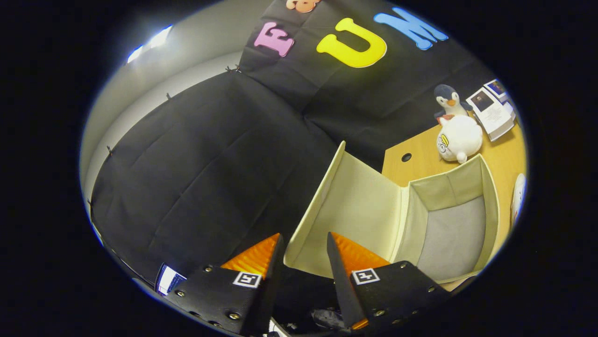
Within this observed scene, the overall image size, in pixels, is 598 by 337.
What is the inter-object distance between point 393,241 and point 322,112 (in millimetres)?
880

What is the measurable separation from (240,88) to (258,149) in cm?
52.7

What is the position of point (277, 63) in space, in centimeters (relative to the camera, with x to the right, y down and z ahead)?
(-16.3, -79.3, 70.8)

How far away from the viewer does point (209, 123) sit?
0.631 meters

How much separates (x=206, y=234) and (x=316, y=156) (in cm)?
73.9

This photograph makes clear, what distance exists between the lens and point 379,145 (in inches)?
33.24

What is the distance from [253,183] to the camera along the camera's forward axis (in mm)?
665

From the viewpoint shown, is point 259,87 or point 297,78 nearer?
point 297,78

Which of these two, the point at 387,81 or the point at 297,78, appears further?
the point at 297,78

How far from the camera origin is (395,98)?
0.568 m

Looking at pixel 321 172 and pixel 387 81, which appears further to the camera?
pixel 321 172

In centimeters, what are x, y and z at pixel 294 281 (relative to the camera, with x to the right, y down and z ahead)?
(-4.5, 62.8, 60.6)

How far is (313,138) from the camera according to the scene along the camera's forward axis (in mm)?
908

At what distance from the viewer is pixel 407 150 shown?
623 millimetres

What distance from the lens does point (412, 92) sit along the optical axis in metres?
0.485

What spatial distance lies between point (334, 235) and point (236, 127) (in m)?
0.758

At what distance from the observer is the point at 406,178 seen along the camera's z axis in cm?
53.9

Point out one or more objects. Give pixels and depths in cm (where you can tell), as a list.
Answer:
- table (507, 157)
- penguin toy (449, 100)
- storage box (423, 210): 28.2 cm
- booklets (493, 112)
